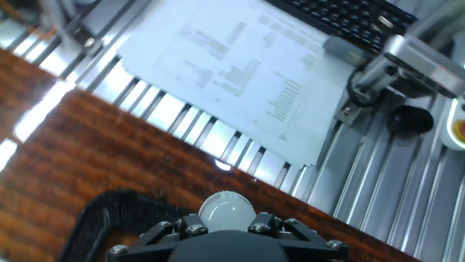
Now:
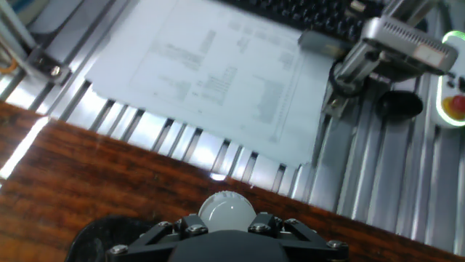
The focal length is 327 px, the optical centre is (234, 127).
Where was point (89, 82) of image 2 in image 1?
[118, 57]
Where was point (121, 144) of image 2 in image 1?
[140, 122]
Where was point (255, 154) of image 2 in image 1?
[263, 149]
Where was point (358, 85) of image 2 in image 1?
[374, 96]
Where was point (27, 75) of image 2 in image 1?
[63, 43]
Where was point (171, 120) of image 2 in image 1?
[189, 105]
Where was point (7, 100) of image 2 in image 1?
[41, 65]
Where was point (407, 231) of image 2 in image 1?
[397, 244]
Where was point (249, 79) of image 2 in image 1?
[268, 76]
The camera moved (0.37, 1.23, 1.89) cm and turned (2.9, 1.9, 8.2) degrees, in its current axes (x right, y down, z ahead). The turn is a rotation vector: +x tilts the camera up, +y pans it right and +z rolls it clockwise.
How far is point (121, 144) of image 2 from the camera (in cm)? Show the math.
Match in image 1: (140, 122)
Lens distortion: small
With the camera's turn undone = (140, 122) rotated by (-2.9, -1.9, -8.2) degrees = (129, 153)
Shift in y = 153 - 144 = 9 px, too small to triangulate
Depth by eye ≈ 40.8 cm
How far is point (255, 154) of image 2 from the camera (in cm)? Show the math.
Match in image 1: (263, 149)
Lens distortion: small
With the camera's turn undone = (263, 149) rotated by (-2.9, -1.9, -8.2) degrees = (256, 162)
Shift in y = 162 - 154 = 8 px, too small to triangulate
Depth by eye ≈ 43.2 cm
